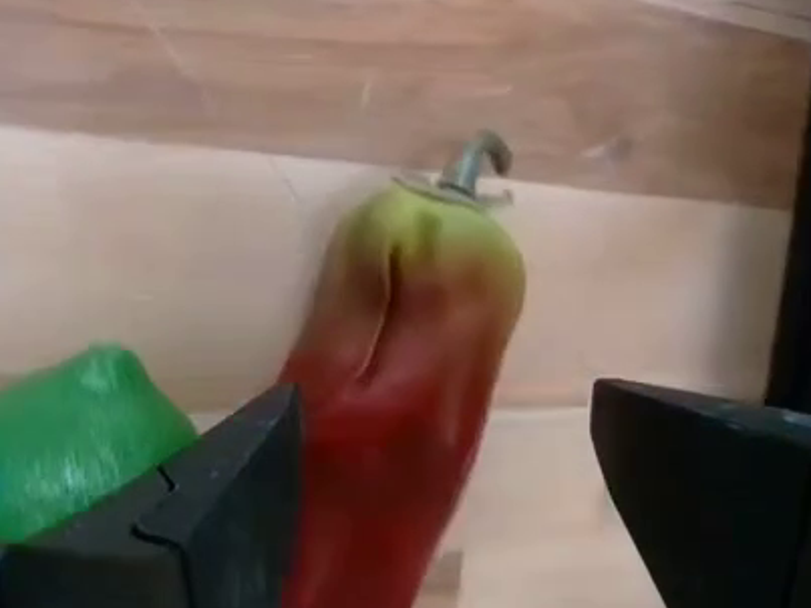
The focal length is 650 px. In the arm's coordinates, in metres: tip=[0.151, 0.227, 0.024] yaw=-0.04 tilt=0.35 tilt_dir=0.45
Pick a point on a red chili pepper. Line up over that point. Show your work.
Red chili pepper: pixel (415, 307)
Going straight down, the gripper lands at: (433, 388)
Offset right in the image ~ -0.003 m
Offset up in the image ~ 0.015 m
Image right, in the arm's axes = (cos(yaw), sin(yaw)) = (cos(-0.04), sin(-0.04)) = (0.999, -0.040)
Image up, in the arm's axes = (-sin(yaw), cos(yaw)) = (0.040, 0.999)
Move = offset right * image right + offset up * image up = -0.003 * (0.999, -0.040) + 0.015 * (0.040, 0.999) = (-0.002, 0.015) m
Target = tip + move = (0.151, 0.227) + (-0.002, 0.015) = (0.149, 0.242) m
Distance to move = sqrt((-0.002)**2 + 0.015**2) = 0.015 m
Lined up to begin with (within 0.02 m)? 0.015 < 0.02, so yes
